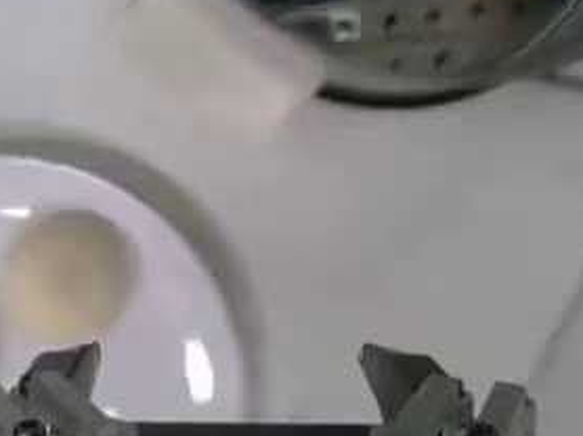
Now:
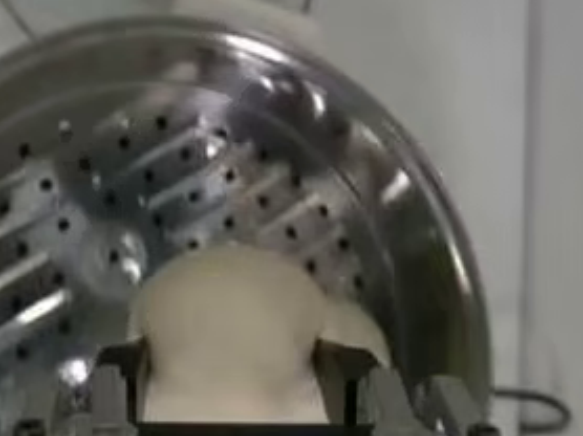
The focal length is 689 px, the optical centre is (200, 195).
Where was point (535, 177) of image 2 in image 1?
out of view
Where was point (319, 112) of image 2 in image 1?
out of view
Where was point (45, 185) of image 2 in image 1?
out of view
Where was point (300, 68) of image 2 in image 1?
out of view
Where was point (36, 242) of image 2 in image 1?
out of view
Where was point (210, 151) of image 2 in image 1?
out of view
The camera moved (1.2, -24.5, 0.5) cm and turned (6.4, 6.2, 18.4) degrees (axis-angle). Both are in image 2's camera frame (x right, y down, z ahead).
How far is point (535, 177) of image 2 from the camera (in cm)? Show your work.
In image 1: out of view, so can't triangulate
Estimated depth ≈ 60.1 cm
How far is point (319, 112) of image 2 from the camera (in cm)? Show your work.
In image 1: out of view, so can't triangulate
Estimated depth ≈ 34.7 cm
